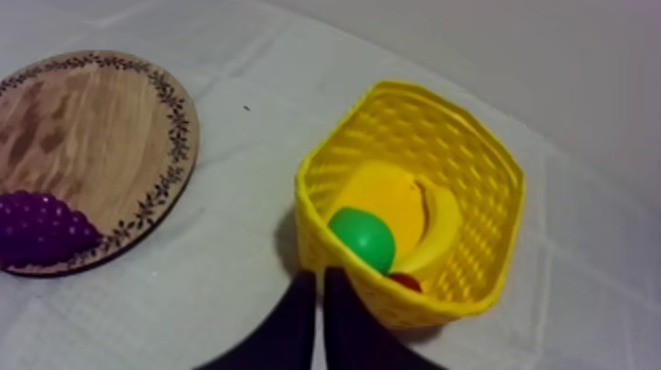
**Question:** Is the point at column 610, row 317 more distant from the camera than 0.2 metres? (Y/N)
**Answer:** Y.

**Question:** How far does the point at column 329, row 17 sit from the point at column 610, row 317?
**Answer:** 0.585 metres.

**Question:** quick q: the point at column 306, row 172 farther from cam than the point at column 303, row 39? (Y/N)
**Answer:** N.

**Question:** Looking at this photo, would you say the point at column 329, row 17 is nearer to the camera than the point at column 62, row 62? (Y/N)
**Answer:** N.

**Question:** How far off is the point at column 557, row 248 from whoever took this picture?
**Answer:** 0.450 metres.

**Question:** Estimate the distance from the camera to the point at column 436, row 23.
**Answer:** 0.545 metres.

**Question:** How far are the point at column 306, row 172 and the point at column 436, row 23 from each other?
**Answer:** 0.383 metres.

